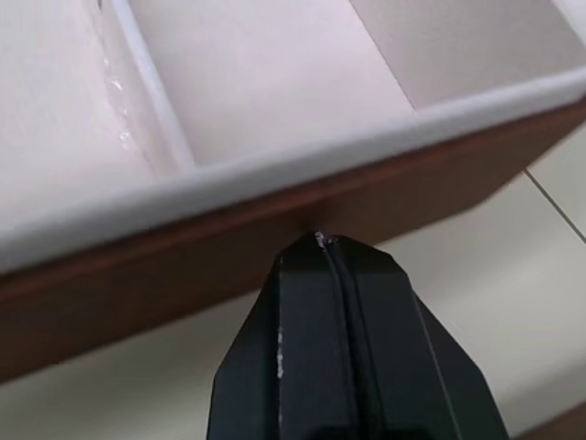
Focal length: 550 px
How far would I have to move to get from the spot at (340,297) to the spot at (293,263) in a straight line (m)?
That's roughly 0.008 m.
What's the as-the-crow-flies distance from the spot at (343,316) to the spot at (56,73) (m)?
0.106 m or so.
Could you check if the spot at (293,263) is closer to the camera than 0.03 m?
no
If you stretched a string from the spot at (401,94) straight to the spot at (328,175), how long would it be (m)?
approx 0.087 m
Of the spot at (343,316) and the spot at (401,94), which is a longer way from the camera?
The spot at (401,94).
